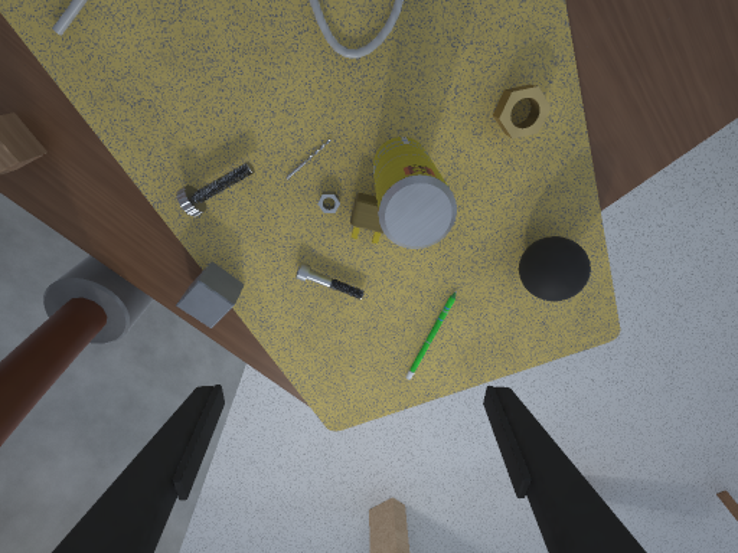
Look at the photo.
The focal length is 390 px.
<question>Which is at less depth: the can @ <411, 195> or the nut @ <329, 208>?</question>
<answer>the can</answer>
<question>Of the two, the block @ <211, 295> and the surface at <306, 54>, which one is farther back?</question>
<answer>the block @ <211, 295></answer>
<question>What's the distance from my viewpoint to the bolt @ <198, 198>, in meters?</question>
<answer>about 0.371 m</answer>
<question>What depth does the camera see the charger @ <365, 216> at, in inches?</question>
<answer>about 14.9 in</answer>
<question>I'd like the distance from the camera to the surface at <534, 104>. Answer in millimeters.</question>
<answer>about 345 mm</answer>
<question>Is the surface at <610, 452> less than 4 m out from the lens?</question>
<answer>yes</answer>
